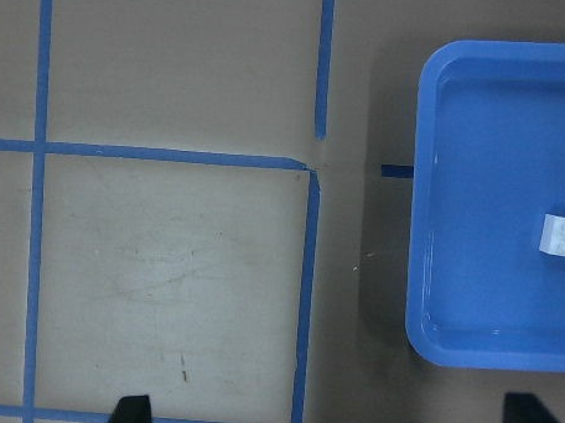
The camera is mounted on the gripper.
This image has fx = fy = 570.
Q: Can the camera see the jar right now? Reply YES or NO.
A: NO
